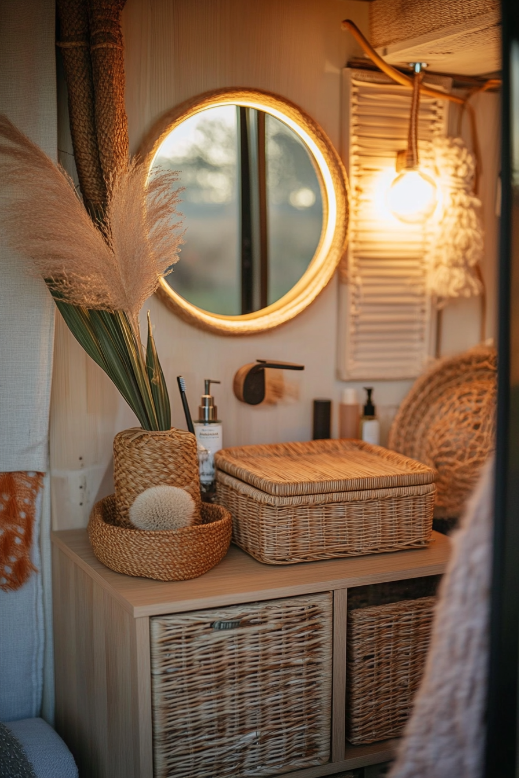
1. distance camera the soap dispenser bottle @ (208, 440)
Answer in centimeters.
roughly 179.5 cm
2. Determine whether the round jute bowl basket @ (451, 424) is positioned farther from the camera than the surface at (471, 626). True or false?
true
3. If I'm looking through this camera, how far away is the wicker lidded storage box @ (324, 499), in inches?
roughly 64.9 in
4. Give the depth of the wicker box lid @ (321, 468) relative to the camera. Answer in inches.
roughly 69.1 in
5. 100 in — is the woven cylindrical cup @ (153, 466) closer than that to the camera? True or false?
true
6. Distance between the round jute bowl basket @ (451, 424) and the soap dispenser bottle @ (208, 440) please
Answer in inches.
roughly 16.1 in
